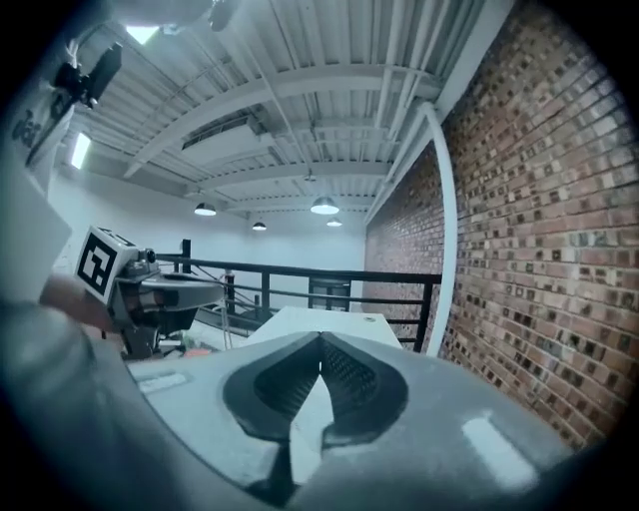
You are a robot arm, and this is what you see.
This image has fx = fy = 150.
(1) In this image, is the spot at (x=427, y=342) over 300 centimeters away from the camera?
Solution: no
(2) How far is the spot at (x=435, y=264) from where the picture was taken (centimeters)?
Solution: approximately 126.7 centimeters
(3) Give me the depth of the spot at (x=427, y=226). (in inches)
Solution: approximately 56.6 inches
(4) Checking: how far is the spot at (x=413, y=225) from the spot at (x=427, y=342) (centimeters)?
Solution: approximately 142.5 centimeters
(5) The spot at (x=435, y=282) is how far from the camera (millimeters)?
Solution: approximately 1054 millimeters
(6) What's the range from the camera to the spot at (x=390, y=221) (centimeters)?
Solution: approximately 282.3 centimeters
